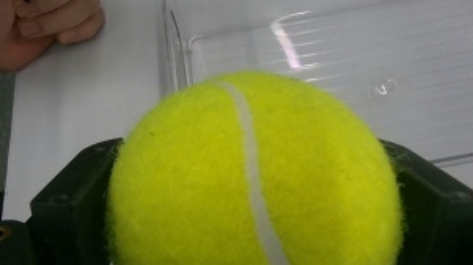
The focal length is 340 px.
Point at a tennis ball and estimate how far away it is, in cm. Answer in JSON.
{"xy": [255, 212], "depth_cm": 6.5}
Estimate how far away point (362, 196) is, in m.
0.07
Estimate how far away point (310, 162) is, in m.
0.07
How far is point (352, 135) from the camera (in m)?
0.07
